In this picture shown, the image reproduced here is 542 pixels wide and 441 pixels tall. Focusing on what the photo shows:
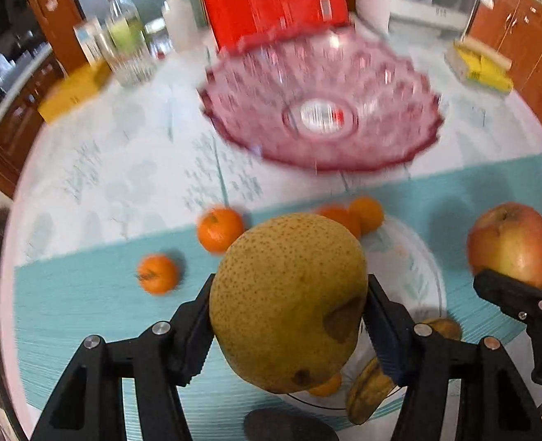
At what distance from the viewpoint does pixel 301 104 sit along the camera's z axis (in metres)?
0.32

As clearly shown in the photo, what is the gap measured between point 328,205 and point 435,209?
0.13m

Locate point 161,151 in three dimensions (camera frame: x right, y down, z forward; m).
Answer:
(-0.150, -0.092, 0.311)

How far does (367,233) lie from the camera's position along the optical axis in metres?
0.24

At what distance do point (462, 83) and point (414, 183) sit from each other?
1.039 ft

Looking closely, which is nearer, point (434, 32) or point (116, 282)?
point (116, 282)

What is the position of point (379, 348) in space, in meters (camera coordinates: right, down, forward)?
(0.039, 0.047, 0.078)

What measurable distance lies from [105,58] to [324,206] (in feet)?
2.00

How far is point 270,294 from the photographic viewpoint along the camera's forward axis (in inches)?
3.08

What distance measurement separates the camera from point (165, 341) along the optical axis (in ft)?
0.23

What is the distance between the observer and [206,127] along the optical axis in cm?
32.1

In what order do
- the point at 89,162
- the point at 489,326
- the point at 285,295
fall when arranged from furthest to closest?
the point at 89,162
the point at 489,326
the point at 285,295

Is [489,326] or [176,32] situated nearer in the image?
[489,326]

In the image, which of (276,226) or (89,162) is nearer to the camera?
(276,226)

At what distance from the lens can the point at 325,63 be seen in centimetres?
32.1

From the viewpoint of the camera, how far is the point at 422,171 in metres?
0.27

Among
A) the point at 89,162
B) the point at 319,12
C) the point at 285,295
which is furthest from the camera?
the point at 319,12

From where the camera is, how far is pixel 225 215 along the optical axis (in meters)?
0.23

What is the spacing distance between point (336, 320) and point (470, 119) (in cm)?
43.4

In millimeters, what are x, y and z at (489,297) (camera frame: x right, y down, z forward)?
(105, 39, 85)

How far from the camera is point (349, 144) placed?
259 mm

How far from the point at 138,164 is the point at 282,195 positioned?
0.20 metres

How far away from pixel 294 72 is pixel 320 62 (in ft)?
0.14
